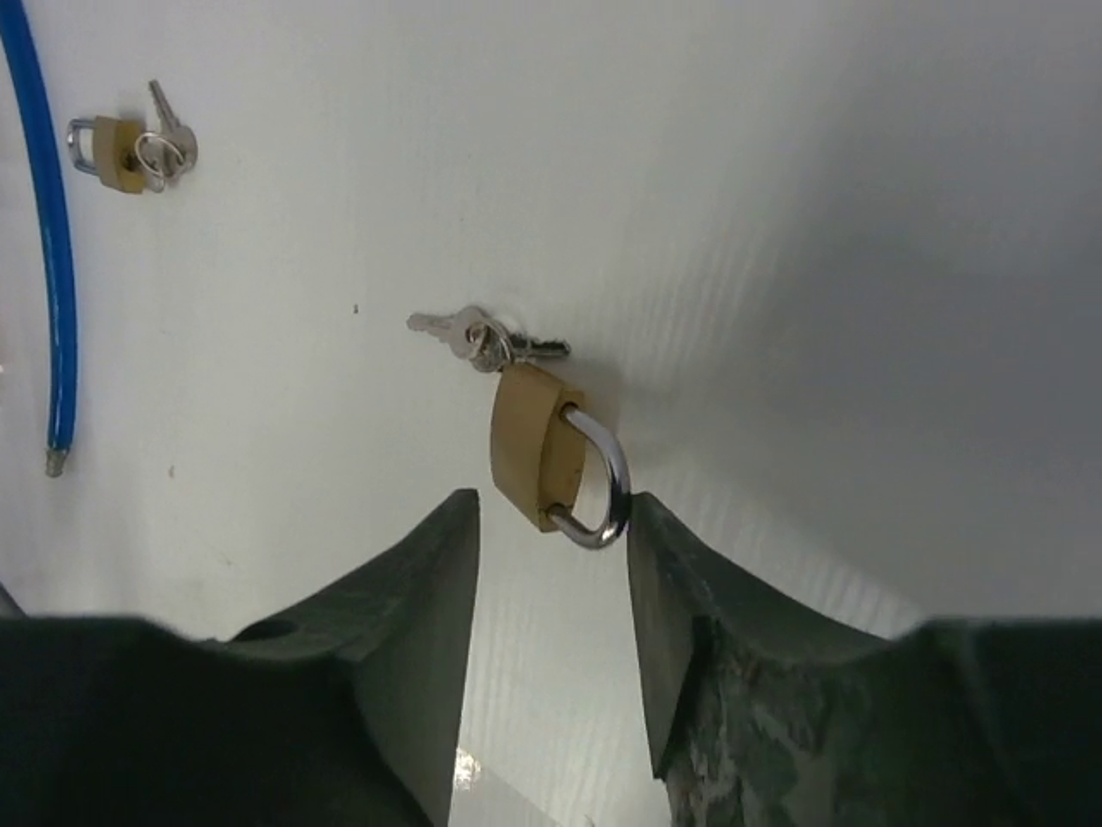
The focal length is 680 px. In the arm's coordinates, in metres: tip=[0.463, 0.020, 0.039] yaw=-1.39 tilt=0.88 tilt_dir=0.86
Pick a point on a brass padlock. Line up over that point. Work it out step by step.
Brass padlock: pixel (541, 429)
Going straight down, the gripper lands at: (630, 470)
Error right in the picture ≈ -0.012 m
Error up in the picture ≈ 0.014 m
Picture right, in the arm's axes = (cos(yaw), sin(yaw)) = (cos(-1.39), sin(-1.39)) = (0.180, -0.984)
Picture up, in the arm's axes = (-sin(yaw), cos(yaw)) = (0.984, 0.180)
Move = error right × picture right + error up × picture up = -0.012 × (0.180, -0.984) + 0.014 × (0.984, 0.180) = (0.012, 0.014) m
Goal = tip + move = (0.463, 0.020) + (0.012, 0.014) = (0.475, 0.034) m
Distance to move = √(0.012² + 0.014²) = 0.018 m
Lined up to begin with (within 0.02 m)? 0.018 < 0.02, so yes
